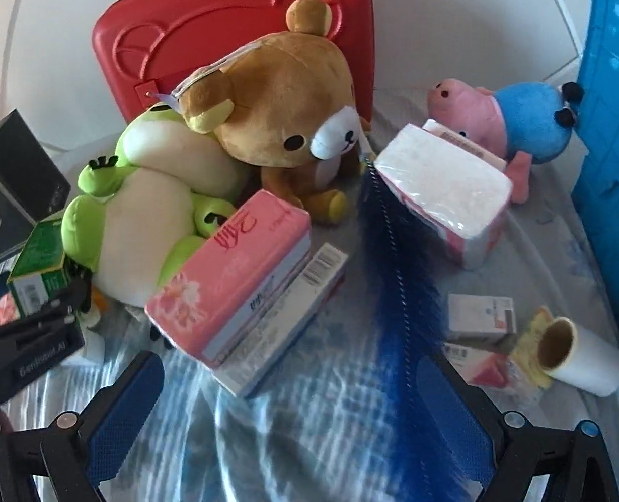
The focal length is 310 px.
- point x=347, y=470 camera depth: 0.17 m
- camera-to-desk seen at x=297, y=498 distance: 0.16 m
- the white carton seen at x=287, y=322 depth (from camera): 0.20 m
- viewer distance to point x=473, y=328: 0.20 m
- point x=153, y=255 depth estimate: 0.22 m
